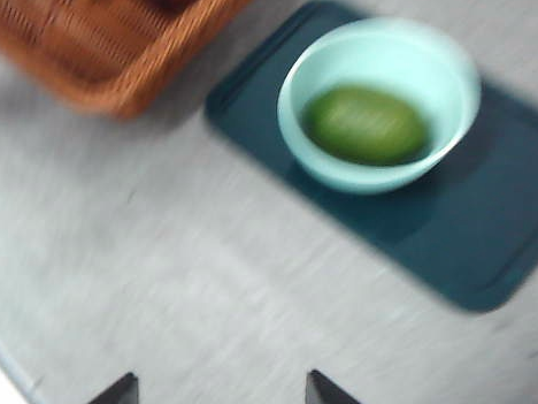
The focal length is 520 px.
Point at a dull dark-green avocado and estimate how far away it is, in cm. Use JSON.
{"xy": [368, 124], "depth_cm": 34.4}
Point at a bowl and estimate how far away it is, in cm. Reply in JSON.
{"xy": [377, 61], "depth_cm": 37.2}
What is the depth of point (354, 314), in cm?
34.7
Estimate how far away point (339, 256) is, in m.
0.364
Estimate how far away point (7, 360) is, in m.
0.382
